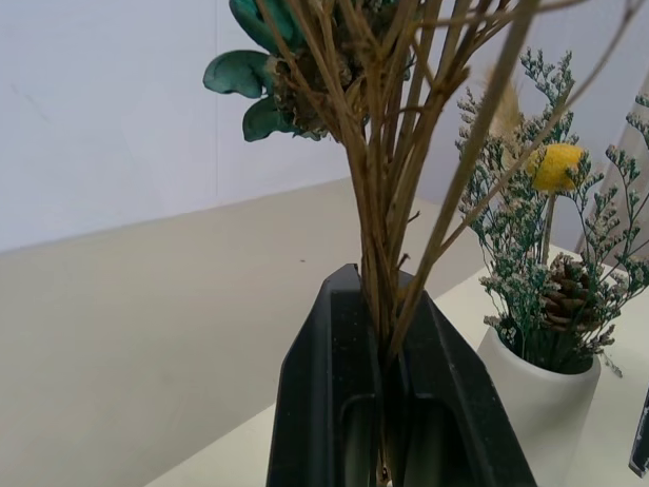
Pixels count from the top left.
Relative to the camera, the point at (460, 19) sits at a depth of 0.06 metres.
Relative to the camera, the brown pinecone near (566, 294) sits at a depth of 0.20 metres.
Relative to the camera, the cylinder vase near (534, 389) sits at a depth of 0.21 metres.
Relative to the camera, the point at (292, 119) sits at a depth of 0.11 metres.
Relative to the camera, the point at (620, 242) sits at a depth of 0.20 metres.
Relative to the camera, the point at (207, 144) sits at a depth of 0.64 metres.
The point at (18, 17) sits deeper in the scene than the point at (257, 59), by 0.32 metres.
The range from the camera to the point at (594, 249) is 0.20 metres.
